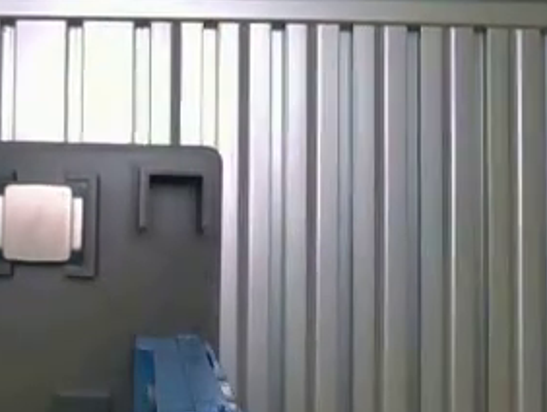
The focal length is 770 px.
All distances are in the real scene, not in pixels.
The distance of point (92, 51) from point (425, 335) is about 25.4 cm.
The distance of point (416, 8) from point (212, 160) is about 15.2 cm.
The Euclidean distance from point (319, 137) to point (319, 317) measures 10.5 cm.
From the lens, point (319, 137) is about 45.6 cm away.
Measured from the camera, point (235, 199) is 44.5 cm away.
